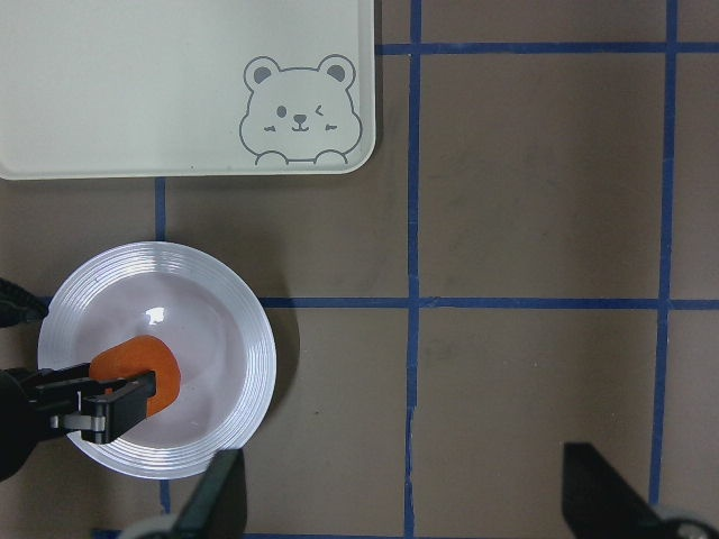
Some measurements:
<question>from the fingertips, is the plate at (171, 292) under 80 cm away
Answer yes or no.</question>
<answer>yes</answer>
